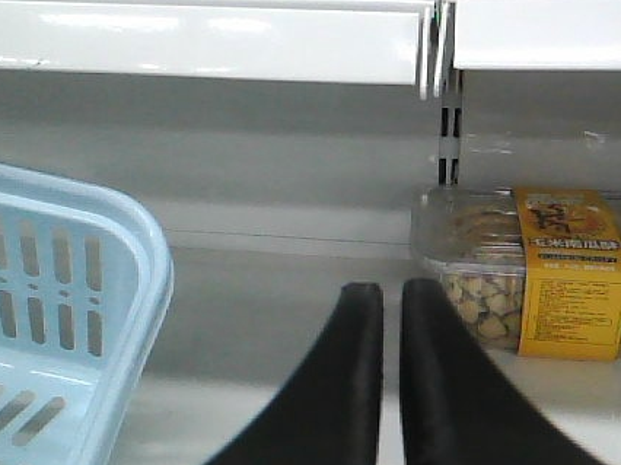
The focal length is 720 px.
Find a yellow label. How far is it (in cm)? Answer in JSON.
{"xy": [577, 290], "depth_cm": 51.8}
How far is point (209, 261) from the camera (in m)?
0.706
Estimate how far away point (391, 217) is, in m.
0.697
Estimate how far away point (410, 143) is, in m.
0.670
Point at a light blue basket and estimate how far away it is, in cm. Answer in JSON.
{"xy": [48, 271], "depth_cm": 38.5}
